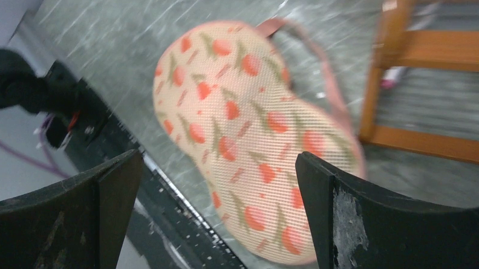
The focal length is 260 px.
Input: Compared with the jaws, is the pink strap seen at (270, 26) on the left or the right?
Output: Right
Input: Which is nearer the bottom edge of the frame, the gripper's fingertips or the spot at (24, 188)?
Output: The spot at (24, 188)
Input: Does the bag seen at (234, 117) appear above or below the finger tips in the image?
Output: Above
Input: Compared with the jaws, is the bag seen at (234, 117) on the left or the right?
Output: Right
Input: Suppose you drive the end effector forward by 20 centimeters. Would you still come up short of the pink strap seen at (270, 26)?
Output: Yep
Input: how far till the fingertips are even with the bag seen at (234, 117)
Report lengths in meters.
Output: 0.117 meters
